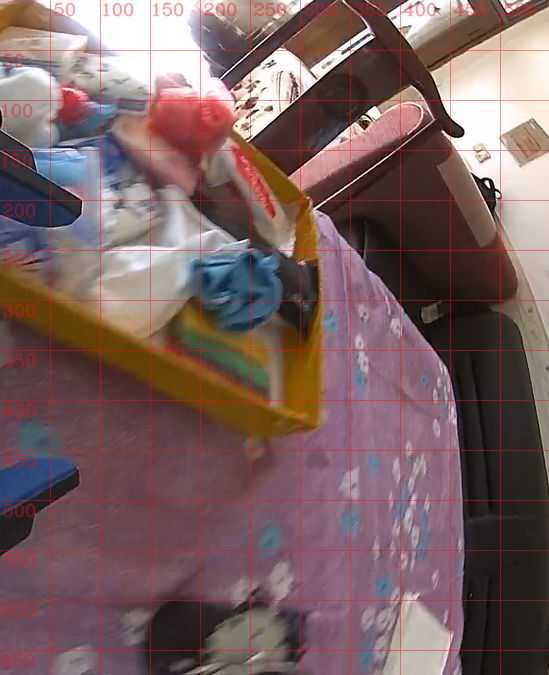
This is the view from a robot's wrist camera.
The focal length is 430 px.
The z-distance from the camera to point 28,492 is 3.1 in.
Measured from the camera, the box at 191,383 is 8.6 in away.
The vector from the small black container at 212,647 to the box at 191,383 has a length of 5.3 in.
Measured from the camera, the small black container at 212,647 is 5.9 in away.
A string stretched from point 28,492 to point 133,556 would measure 5.3 in.
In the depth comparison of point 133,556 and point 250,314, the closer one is point 133,556.
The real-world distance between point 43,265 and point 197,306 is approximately 4.1 in.
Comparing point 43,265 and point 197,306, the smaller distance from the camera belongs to point 43,265.
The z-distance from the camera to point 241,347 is 10.9 in.
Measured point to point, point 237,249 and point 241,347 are 2.5 in apart.
